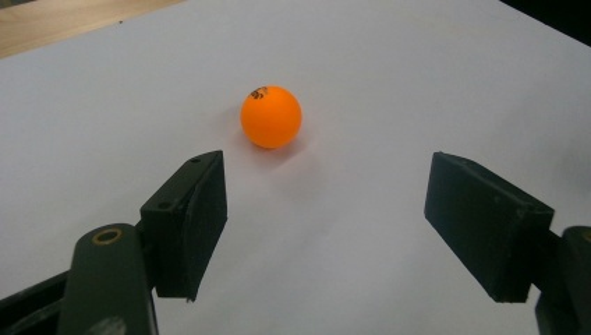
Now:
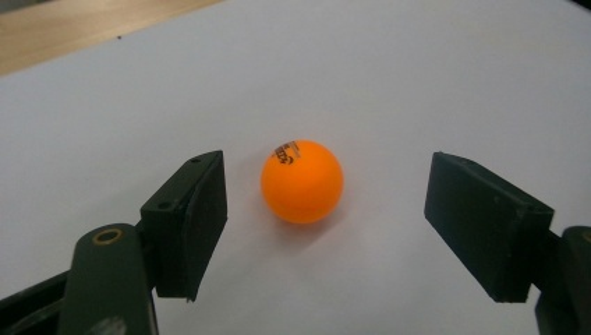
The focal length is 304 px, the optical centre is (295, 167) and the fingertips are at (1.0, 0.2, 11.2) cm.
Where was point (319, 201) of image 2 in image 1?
[285, 133]
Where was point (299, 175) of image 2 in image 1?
[268, 106]
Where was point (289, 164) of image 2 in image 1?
[260, 98]
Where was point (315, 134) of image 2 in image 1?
[282, 85]
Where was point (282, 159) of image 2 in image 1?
[255, 96]
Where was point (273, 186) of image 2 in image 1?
[250, 118]
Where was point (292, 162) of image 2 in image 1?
[262, 97]
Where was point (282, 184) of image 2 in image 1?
[256, 117]
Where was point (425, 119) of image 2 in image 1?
[376, 86]
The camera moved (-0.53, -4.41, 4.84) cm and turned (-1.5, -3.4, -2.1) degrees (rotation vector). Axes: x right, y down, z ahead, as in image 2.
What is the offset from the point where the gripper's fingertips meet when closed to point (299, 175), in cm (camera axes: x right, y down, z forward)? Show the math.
In image 1: (268, 106)
Lens distortion: small
With the camera's turn undone = (268, 106) rotated by (1.5, 3.4, 2.1) degrees = (288, 97)
Parallax in y = 97 − 175 = -78 px
Pixels from centre = 97 − 167 = -70 px
Depth = (focal length × move down − pixels from centre × move ahead) / parallax = (304 × (-4.41) − (-70) × 4.84) / (-78) = (-1340.64 − (-338.8)) / (-78) = -1001.84 / (-78) = 12.8 cm
Right of the camera = (x − centre x) × depth / focal length = (299 − 295) × 12.8 / 304 = 0.2 cm
Down from the camera = (y − centre y) × depth / focal length = (175 − 167) × 12.8 / 304 = 0.3 cm
From the fingertips = (right, down, depth) − fingertips = (0.2, 0.3, 12.8) − (1.0, 0.2, 11.2) = (-0.8, 0.1, 1.6) cm
Between the fingers? no
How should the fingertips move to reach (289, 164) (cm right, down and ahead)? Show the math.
In image 1: (260, 98)
Lens distortion: small
With the camera's turn undone = (260, 98) rotated by (1.5, 3.4, 2.1) degrees = (281, 89)
Parallax in y = 89 − 164 = -75 px
Pixels from centre = 89 − 167 = -78 px
Depth = (focal length × move down − pixels from centre × move ahead) / parallax = (304 × (-4.41) − (-78) × 4.84) / (-75) = (-1340.64 − (-377.52)) / (-75) = -963.12 / (-75) = 12.8 cm
Right of the camera = (x − centre x) × depth / focal length = (289 − 295) × 12.8 / 304 = -0.3 cm
Down from the camera = (y − centre y) × depth / focal length = (164 − 167) × 12.8 / 304 = -0.1 cm
From the fingertips = (right, down, depth) − fingertips = (-0.3, -0.1, 12.8) − (1.0, 0.2, 11.2) = (-1.3, -0.3, 1.6) cm
Between the fingers? no
